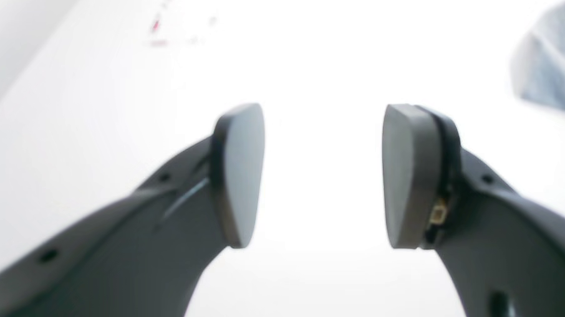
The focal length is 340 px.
Compare the depth of the spot at [355, 203] and the spot at [197, 56]; which is closer to the camera? Use a full sentence.
In the depth comparison of the spot at [355, 203] and the spot at [197, 56], the closer one is the spot at [355, 203].
Give an estimate of the distance between the spot at [484, 18] and the spot at [283, 152]. In cm, please. Roughly is fine. Use a full sentence.
The spot at [484, 18] and the spot at [283, 152] sit about 22cm from each other.
How far away does the spot at [434, 84] sit from the point where this was shot, in cm? Roughly is fine. Use a full sentence.
From where the picture was taken, the spot at [434, 84] is about 26cm away.
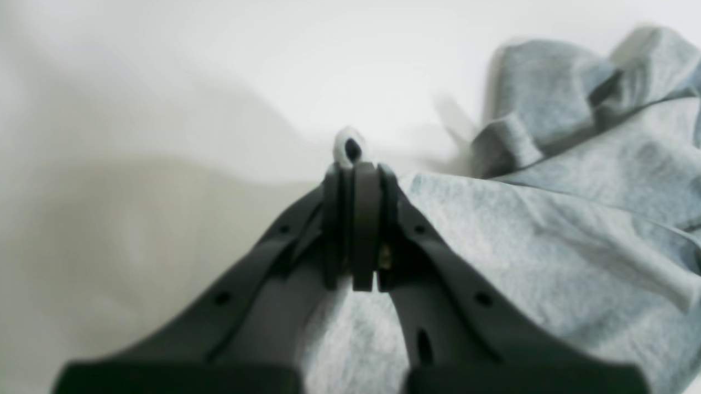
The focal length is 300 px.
Compare the depth of the spot at [448, 338] and the spot at [186, 160]; which is closer to the camera? Use a full sentence.
In the depth comparison of the spot at [448, 338] and the spot at [186, 160], the closer one is the spot at [448, 338].
Give an estimate of the distance between the spot at [618, 163] and the spot at [377, 83]. In cm, please. Roughly is fine. Use a full sentence.
The spot at [618, 163] and the spot at [377, 83] sit about 18cm from each other.
How far away does the spot at [618, 163] sit from the point where this was shot, in cm? Roughly is fine. Use a full sentence.
From where the picture was taken, the spot at [618, 163] is about 21cm away.
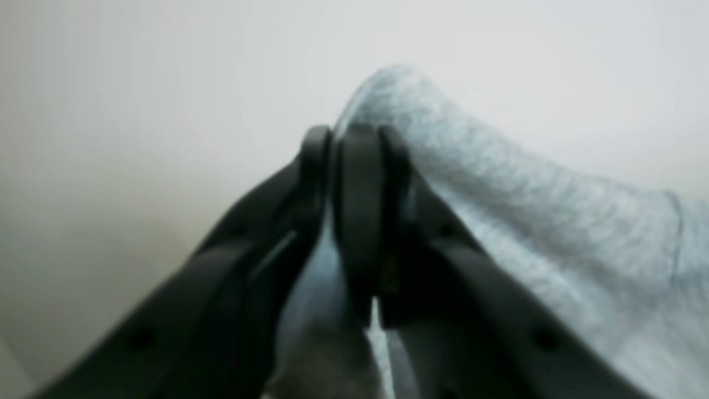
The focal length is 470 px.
Give an estimate of the distance between the spot at [57, 48] and the spot at [119, 42]. In cm, please. Roughly is fine. Use a full sentence.
The spot at [57, 48] and the spot at [119, 42] sit about 7cm from each other.
How far away does the spot at [462, 15] sit from the point where this was shot, in cm? Roughly is fine. Use a full sentence.
From where the picture was taken, the spot at [462, 15] is about 51cm away.
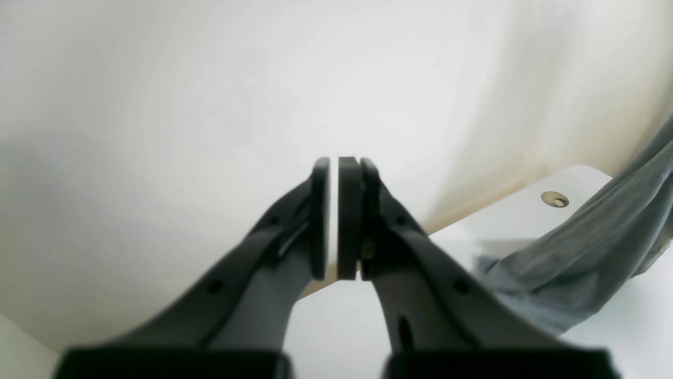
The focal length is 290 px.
Give an estimate of the distance between the spot at [110, 184] and the spot at [66, 233]. In cm, please. Roughly is fine. Use a full sentence.
The spot at [110, 184] and the spot at [66, 233] sit about 11cm from each other.
How far away does the spot at [377, 326] sit from the point where this was shot, in cm? Roughly is fine. Use a full sentence.
From where the picture was taken, the spot at [377, 326] is about 61cm away.
